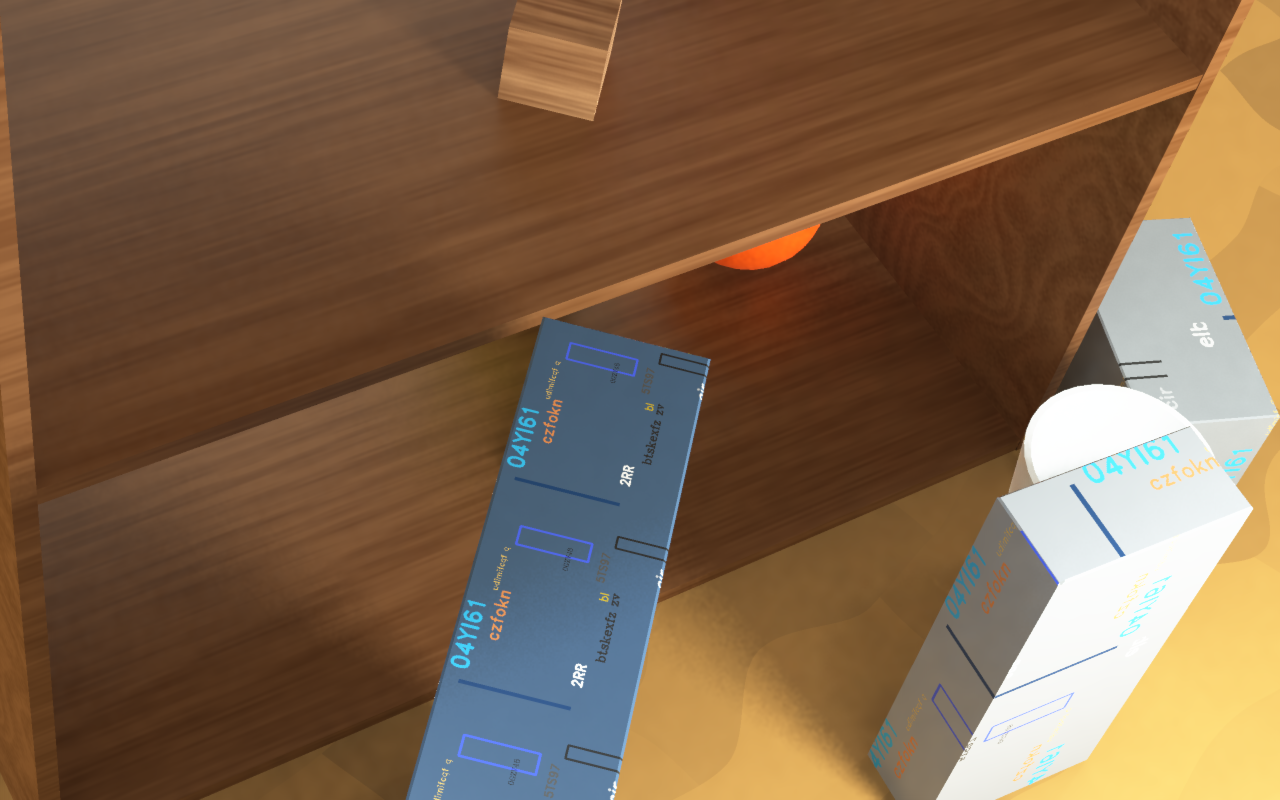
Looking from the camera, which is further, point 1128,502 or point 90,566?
point 90,566

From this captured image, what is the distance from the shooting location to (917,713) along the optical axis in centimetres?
92.0

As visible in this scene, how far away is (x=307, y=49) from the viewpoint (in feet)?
2.682

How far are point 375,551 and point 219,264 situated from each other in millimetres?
255

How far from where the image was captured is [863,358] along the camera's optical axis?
1.091m

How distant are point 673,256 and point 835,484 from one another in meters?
0.282

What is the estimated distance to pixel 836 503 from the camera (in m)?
1.037

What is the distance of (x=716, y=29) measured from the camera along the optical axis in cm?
85.8

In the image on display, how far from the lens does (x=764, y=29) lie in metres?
0.862

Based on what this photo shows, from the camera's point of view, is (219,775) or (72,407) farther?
(219,775)

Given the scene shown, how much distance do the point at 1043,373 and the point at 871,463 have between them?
0.088 metres

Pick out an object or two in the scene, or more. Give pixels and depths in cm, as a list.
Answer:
- cube (559, 54): 79.7 cm

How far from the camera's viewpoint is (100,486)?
97.9 centimetres

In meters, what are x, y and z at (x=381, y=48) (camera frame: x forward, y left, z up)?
(0.824, 0.092, 0.126)

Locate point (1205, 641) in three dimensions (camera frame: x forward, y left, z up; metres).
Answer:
(1.035, -0.254, -0.108)

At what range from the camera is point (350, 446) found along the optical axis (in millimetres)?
1013

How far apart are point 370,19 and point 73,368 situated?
0.618 feet

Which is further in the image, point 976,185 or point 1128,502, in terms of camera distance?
point 976,185
